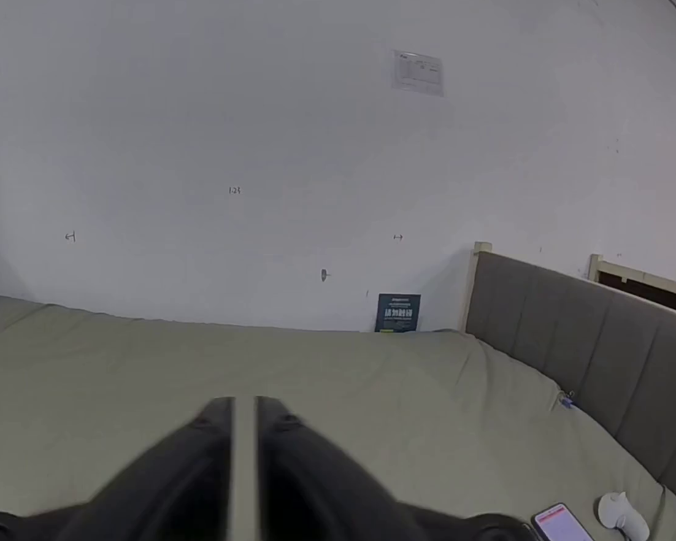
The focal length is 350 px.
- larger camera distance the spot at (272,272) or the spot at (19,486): the spot at (272,272)
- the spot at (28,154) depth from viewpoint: 944 millimeters
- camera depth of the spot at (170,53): 1016 millimeters
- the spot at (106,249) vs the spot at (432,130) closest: the spot at (106,249)
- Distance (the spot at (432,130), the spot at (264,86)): 661 millimeters
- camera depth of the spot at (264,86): 1118 millimeters
